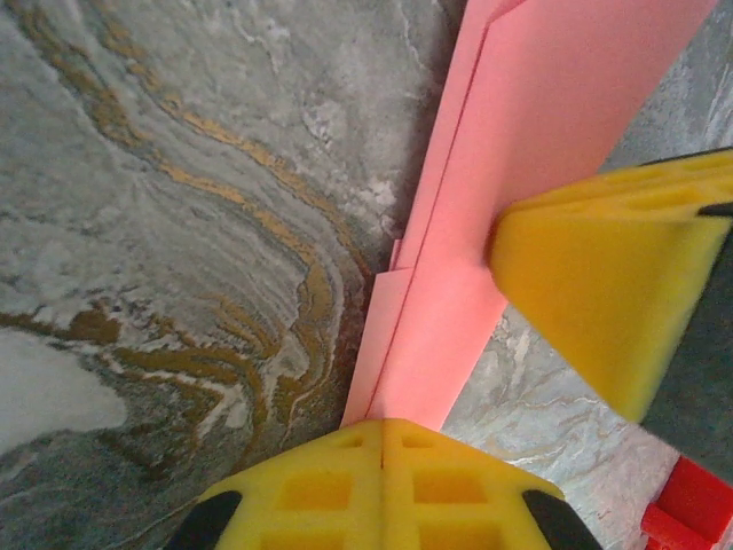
Input: What is the depth gap between the gripper fingertips and the pink paper plane located at [550, 103], along the approach direction only? Use inches. Roughly is fine.
Output: about 1 inch
Input: Is the gripper currently to the right of the pink paper plane located at [550, 103], so that it must move left?
Output: no
